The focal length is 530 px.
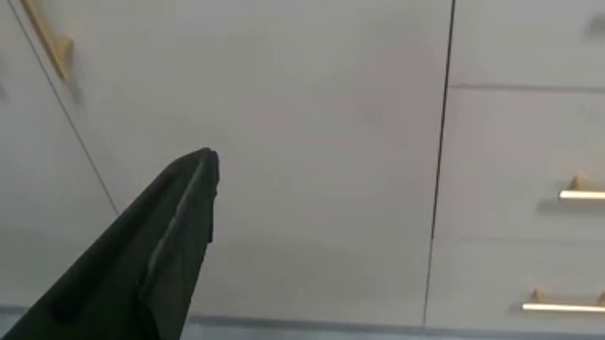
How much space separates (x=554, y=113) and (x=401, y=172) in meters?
0.163

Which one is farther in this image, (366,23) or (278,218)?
(278,218)

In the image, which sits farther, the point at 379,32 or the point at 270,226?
the point at 270,226

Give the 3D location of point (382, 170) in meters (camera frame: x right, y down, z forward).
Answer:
(0.085, 0.001, 0.546)

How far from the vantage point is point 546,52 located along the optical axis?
0.424 meters

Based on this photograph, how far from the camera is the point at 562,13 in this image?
1.313 ft

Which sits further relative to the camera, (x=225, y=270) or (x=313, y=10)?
(x=225, y=270)

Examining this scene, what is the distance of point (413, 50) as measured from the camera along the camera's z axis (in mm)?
446

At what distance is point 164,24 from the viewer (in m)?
0.476

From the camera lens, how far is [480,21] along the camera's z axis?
0.418 metres

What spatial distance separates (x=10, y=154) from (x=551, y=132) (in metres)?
0.577

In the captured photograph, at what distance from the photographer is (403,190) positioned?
22.00 inches

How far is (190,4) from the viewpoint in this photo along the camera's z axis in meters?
0.457

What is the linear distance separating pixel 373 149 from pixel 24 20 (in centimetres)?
33.4

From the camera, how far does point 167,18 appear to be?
0.471 metres

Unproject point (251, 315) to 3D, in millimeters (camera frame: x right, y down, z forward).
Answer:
(-73, 214, 782)

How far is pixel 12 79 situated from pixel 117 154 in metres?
0.118

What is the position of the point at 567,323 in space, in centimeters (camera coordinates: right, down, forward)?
(37.1, 21.6, 68.5)

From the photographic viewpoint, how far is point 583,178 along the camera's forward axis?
0.508m

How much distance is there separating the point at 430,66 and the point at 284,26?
13.1 cm

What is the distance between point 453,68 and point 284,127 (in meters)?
0.175
